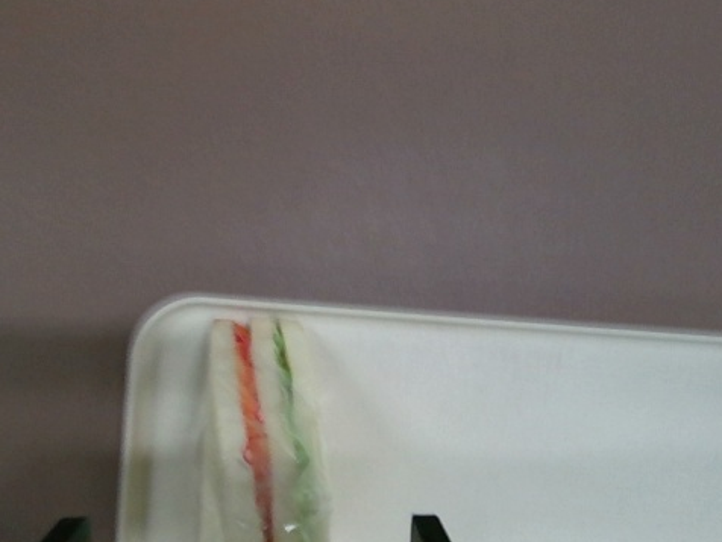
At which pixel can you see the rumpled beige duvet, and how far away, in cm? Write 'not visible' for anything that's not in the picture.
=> not visible
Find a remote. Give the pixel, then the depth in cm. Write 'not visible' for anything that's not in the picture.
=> not visible
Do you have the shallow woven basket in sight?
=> No
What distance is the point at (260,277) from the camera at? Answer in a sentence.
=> I'd say 32.1 cm.
